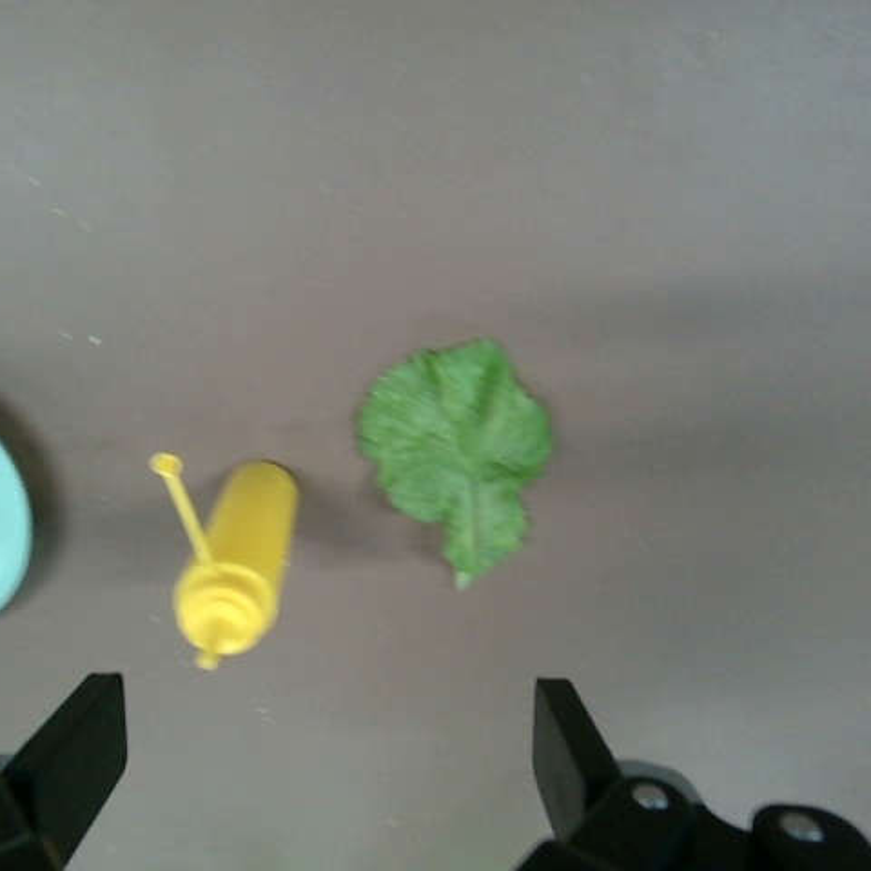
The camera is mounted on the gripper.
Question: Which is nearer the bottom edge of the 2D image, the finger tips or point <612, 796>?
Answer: Point <612, 796> is nearer the bottom of the 2D image than the finger tips.

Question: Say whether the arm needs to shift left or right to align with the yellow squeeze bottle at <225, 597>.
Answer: In this image, the yellow squeeze bottle at <225, 597> sits on the gripper's left.

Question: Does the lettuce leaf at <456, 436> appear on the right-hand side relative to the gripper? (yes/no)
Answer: yes

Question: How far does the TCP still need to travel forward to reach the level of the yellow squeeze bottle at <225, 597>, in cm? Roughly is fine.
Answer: Measured along the approach axis, the fingertips are short of the yellow squeeze bottle at <225, 597> by 16 cm.

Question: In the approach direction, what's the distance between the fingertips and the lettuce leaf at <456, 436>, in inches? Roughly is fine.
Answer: Looking down the gripper's axis, the fingertips are behind the lettuce leaf at <456, 436> by 11 in.

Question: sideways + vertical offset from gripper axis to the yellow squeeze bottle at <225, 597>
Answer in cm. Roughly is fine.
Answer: To line the gripper up with the yellow squeeze bottle at <225, 597> in its own frame, it should move 6 cm to the left and 3 cm down.

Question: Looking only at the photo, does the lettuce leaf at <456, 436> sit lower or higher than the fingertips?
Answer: In the photo, the lettuce leaf at <456, 436> appears higher than the fingertips.

